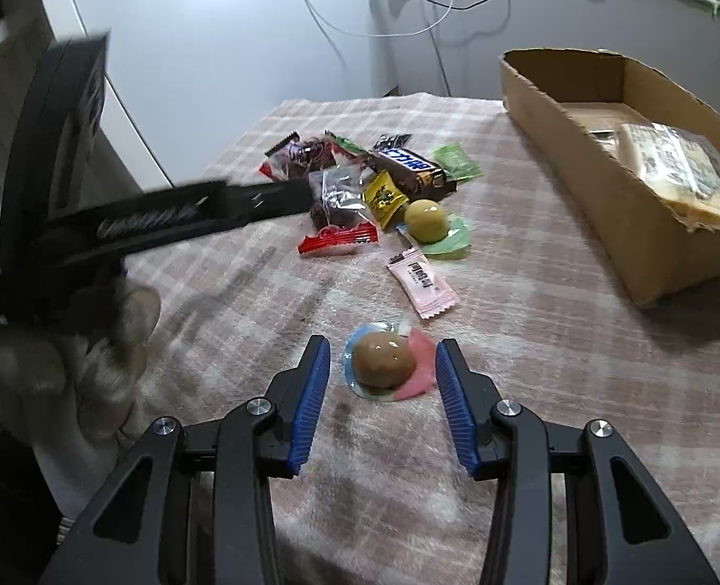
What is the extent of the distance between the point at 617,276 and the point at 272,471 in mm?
183

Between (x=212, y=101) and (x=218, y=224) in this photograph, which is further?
(x=212, y=101)

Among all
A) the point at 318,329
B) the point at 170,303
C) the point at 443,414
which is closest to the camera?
the point at 443,414

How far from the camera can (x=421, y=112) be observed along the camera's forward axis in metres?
0.299

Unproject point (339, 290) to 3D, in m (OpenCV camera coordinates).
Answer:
(-0.012, -0.001, 0.187)

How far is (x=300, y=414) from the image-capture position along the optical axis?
0.079 meters

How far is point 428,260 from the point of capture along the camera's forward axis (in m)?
0.184

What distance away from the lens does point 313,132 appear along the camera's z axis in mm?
340

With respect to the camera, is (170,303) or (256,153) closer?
(170,303)

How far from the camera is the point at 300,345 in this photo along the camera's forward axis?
17.3cm

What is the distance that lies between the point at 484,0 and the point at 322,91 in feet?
1.309

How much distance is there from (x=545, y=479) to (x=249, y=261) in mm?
222

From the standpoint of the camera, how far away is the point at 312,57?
466mm

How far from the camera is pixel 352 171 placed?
0.733ft

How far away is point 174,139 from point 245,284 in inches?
11.04

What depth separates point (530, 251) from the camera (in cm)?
16.5

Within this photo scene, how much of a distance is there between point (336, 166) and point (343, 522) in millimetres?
233

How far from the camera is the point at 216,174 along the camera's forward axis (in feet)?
1.147

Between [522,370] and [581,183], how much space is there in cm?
11.9

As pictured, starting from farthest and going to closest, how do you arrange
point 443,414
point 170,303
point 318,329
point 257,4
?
point 257,4 → point 170,303 → point 318,329 → point 443,414

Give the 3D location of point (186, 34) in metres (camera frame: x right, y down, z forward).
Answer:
(-0.240, -0.331, 0.276)

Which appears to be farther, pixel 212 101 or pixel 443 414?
pixel 212 101

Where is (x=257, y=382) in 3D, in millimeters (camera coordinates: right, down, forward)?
(-56, 50, 166)
